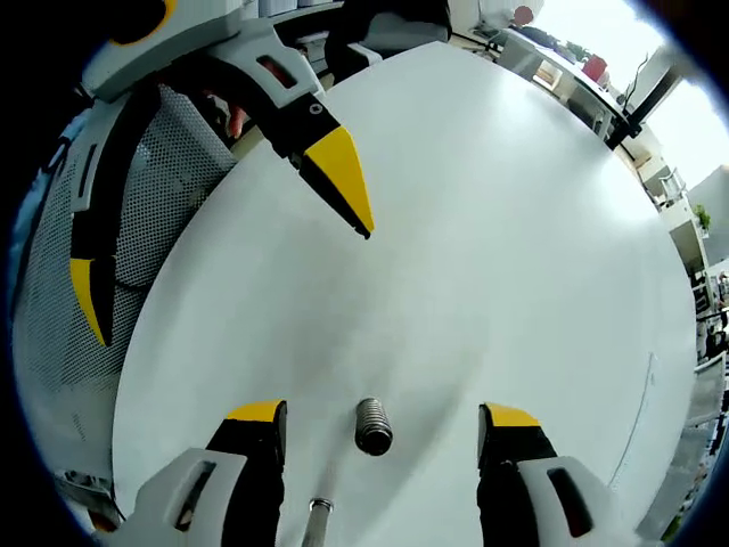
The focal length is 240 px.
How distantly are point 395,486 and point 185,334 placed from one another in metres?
0.19

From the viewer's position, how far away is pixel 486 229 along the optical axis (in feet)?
0.58

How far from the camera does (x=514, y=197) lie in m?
0.19

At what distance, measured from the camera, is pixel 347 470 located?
0.13 meters

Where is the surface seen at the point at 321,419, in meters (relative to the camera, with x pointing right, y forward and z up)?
(-0.034, 0.135, -0.082)

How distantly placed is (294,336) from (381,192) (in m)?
0.12

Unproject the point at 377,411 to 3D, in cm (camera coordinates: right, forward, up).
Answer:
(0.1, 11.6, -6.3)

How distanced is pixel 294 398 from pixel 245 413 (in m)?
0.03

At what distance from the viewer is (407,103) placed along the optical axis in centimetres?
21.1

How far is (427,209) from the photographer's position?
17.6 cm

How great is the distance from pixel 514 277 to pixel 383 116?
7.83 inches

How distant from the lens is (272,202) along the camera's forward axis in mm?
168

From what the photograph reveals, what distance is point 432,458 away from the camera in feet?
0.44

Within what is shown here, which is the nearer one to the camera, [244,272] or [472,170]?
[244,272]

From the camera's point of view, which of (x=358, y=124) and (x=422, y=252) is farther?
(x=358, y=124)

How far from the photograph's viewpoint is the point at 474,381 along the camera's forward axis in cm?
14.8

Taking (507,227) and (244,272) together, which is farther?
(507,227)
